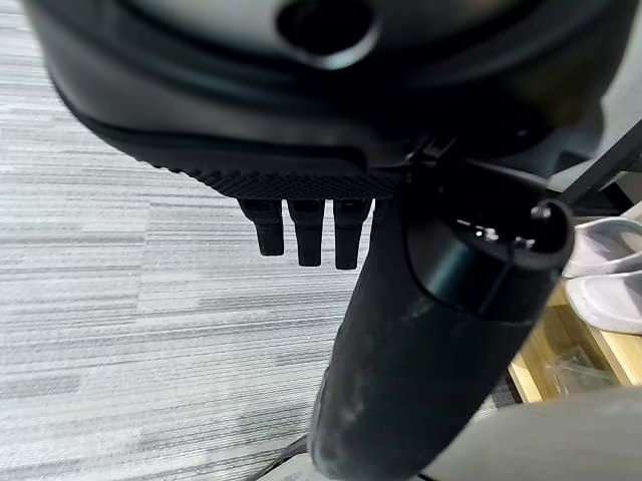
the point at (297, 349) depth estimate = 0.592 metres
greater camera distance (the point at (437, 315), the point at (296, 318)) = The point at (296, 318)
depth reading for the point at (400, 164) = 0.060 metres
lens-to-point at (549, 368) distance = 0.569 metres
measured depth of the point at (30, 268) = 0.551 metres
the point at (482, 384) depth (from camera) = 0.067 metres
